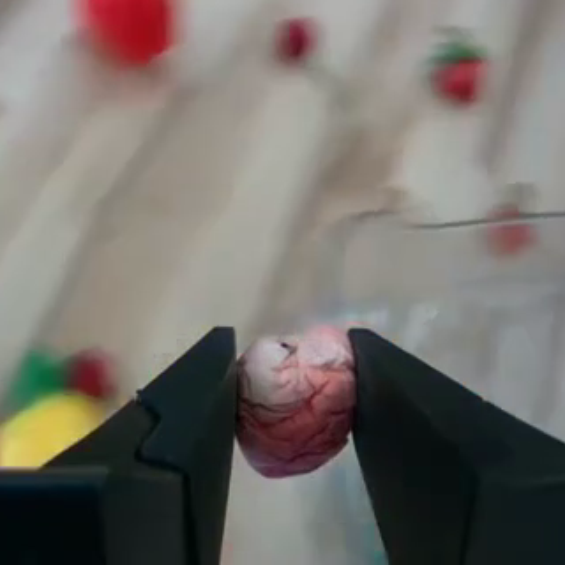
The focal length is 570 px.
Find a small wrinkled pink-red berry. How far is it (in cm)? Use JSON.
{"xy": [295, 399], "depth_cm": 8.8}
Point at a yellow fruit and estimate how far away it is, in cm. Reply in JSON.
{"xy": [46, 435], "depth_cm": 23.3}
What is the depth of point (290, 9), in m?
0.39
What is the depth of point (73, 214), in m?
0.31
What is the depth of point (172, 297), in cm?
30.5
